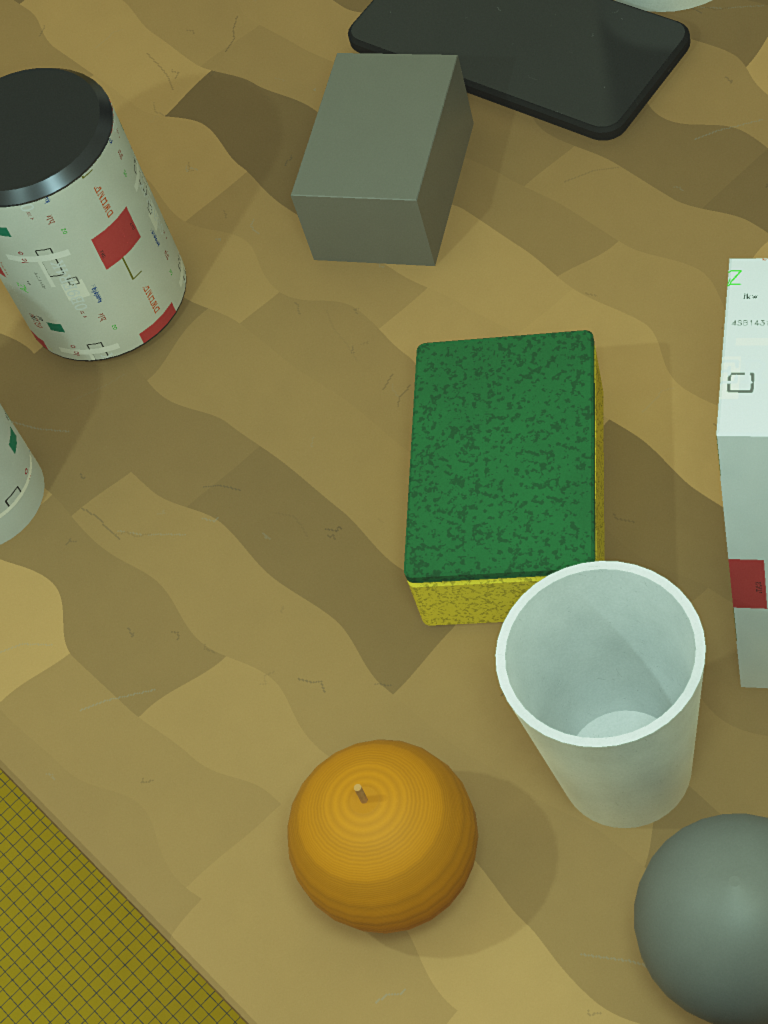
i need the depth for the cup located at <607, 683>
about 66.1 centimetres

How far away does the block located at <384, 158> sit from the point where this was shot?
about 79.0 centimetres

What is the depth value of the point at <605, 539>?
about 71.9 centimetres

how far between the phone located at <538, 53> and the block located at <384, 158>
about 11.2 centimetres

